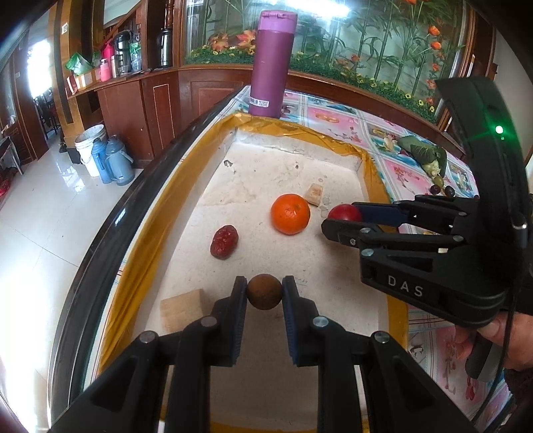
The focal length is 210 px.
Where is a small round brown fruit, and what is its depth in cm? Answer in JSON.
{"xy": [263, 290], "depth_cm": 10.8}
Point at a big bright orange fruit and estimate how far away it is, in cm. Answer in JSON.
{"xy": [289, 211], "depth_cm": 16.8}
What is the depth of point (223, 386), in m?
0.104
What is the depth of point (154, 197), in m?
0.192
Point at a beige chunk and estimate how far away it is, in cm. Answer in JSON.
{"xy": [313, 194], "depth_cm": 19.8}
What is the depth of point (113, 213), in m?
0.183
